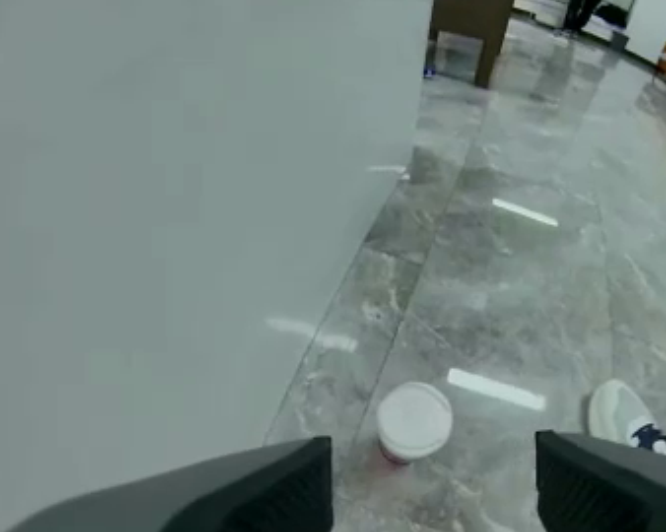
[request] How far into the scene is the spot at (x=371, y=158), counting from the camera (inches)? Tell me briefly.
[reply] Looking through the camera, the spot at (x=371, y=158) is about 19.4in away.
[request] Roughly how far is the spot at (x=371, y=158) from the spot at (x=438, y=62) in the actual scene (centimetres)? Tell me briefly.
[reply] The distance separating the spot at (x=371, y=158) and the spot at (x=438, y=62) is roughly 119.6cm.
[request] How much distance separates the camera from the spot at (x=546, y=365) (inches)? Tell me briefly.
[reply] The spot at (x=546, y=365) has a depth from the camera of 15.0in.
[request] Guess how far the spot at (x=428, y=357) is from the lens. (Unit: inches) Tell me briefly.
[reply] The distance between the lens and the spot at (x=428, y=357) is 16.8in.
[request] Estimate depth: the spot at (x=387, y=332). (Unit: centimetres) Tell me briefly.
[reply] The z-distance from the camera to the spot at (x=387, y=332) is 46.4cm.
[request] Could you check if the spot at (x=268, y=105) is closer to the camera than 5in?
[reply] No.
